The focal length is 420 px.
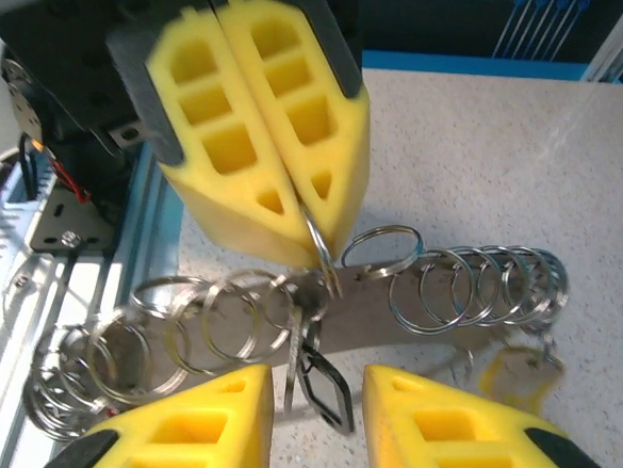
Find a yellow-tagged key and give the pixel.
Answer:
(520, 374)

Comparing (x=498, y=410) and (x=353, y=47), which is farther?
(x=353, y=47)

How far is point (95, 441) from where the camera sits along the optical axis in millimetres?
62

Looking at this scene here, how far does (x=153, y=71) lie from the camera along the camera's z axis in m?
0.098

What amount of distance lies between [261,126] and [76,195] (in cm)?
35.1

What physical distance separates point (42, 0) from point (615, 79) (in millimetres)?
889

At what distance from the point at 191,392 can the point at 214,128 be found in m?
0.056

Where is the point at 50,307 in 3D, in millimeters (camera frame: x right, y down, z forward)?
(-209, 59, 332)

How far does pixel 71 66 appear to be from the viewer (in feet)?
0.378

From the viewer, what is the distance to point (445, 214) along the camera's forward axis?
0.448 meters

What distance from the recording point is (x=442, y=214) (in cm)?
44.8

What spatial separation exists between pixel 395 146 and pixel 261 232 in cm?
44.7

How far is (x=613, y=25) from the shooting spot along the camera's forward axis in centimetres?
68.2

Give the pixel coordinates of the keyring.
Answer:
[439, 286]

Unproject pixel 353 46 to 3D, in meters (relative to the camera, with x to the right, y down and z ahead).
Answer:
(0.015, -0.066, 0.146)

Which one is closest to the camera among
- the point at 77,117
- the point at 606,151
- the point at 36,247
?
the point at 77,117

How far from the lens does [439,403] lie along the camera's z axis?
0.072 m

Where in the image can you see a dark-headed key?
[327, 387]

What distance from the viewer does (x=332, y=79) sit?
99mm

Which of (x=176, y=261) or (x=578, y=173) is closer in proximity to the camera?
(x=176, y=261)
